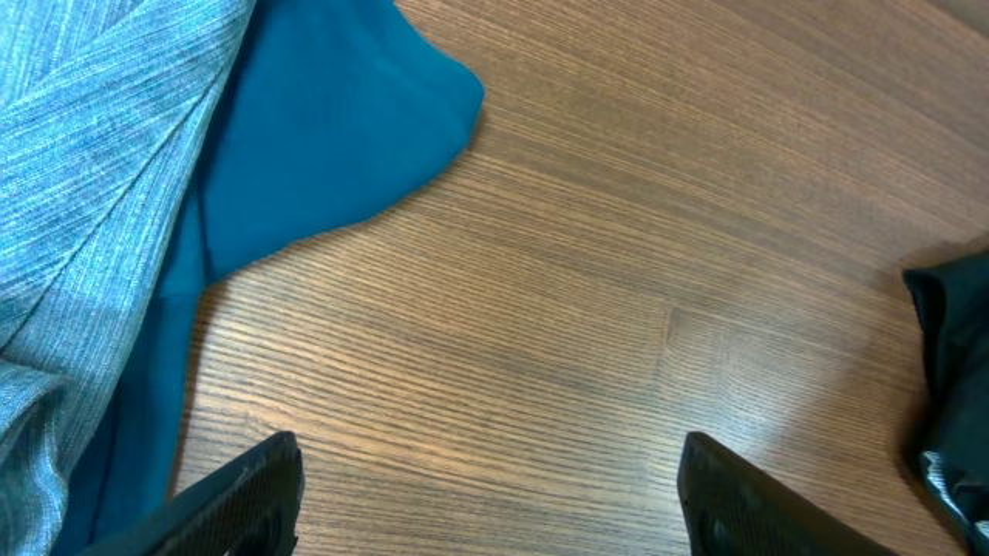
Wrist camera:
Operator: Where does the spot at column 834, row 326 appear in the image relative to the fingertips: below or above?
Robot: Above.
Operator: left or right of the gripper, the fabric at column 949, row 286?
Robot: Right.
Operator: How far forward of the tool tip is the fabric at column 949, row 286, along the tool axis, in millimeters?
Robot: 192 millimeters.
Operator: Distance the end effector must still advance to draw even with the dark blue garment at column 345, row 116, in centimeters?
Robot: 13.4 centimeters.
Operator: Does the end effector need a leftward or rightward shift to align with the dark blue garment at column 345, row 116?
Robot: Left.
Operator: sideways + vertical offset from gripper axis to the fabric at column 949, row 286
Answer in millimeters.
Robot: Right: 269 millimeters and down: 61 millimeters.
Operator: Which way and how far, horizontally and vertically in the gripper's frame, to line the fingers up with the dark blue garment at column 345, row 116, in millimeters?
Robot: Left: 59 millimeters and up: 43 millimeters.
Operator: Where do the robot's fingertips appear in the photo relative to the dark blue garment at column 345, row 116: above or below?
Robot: Below.
